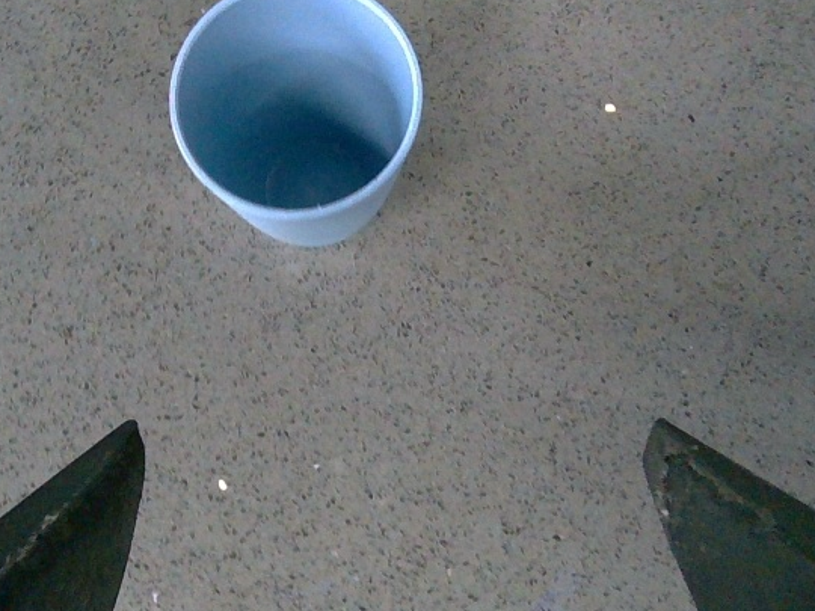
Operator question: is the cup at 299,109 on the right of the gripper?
Nope.
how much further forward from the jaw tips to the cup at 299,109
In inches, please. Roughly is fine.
8 inches.
